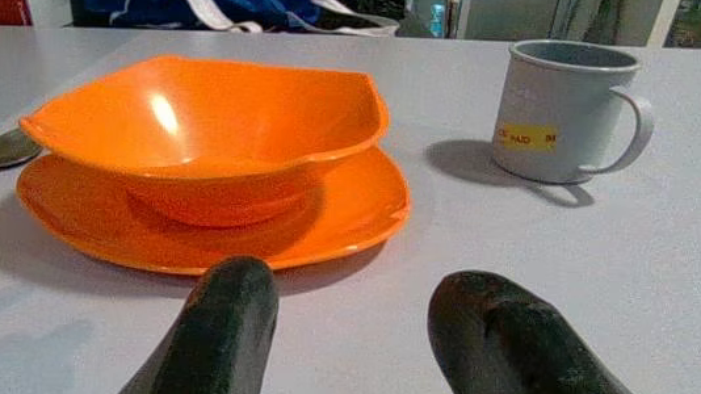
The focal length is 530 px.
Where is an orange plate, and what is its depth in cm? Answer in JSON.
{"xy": [83, 205], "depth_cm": 28.7}
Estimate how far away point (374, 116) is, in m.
0.28
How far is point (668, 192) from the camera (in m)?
0.34
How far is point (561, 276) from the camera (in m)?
0.26
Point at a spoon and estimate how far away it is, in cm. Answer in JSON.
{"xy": [13, 149], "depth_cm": 36.3}
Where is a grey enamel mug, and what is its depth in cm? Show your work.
Position in the image: (565, 93)
Endpoints: (502, 100), (653, 129)
Size in the image = √((653 - 502)² + (129 - 100)²) = 154 px
Physical size ≈ 9.0 cm
Depth = focal length · physical size / size in the image = 530 · 9.0 / 154 = 31.0 cm
